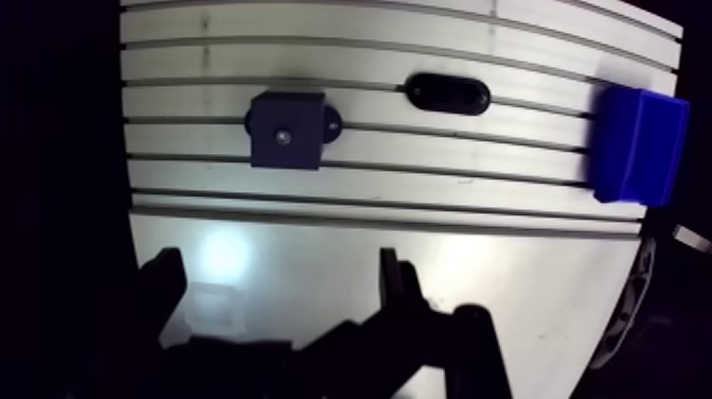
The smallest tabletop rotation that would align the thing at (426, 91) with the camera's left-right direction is 2 deg.
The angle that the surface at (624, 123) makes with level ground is 86 deg.
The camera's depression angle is 70 deg.
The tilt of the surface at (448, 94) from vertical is 70 deg.
